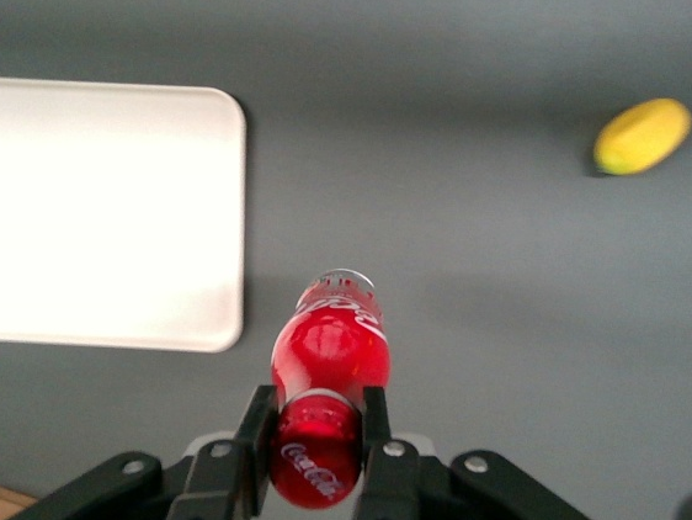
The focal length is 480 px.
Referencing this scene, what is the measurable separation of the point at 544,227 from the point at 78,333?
502 millimetres

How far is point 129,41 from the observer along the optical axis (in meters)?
0.45

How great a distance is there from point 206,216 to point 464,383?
1.069ft

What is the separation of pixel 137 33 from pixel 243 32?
0.10m

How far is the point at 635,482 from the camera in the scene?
0.54m

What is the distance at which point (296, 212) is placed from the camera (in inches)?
19.01

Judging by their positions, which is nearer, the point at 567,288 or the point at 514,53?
the point at 514,53

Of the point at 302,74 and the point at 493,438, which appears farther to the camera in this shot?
the point at 493,438

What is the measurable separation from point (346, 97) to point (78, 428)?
458 millimetres

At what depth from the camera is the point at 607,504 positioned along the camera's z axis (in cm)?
54.2

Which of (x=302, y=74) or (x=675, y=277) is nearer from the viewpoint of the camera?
(x=302, y=74)

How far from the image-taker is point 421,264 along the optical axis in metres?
0.49

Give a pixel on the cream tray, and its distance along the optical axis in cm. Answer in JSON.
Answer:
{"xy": [92, 212], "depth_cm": 48.0}

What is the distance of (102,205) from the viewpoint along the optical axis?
479 mm

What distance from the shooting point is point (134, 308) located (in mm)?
497

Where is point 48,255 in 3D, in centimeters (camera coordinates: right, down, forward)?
(-30.9, -0.4, 48.7)

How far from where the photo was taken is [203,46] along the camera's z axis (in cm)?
45.5

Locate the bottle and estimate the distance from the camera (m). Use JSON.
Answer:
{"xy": [331, 350], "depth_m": 0.170}

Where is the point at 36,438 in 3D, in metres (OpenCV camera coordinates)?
(-0.342, 0.197, 0.522)
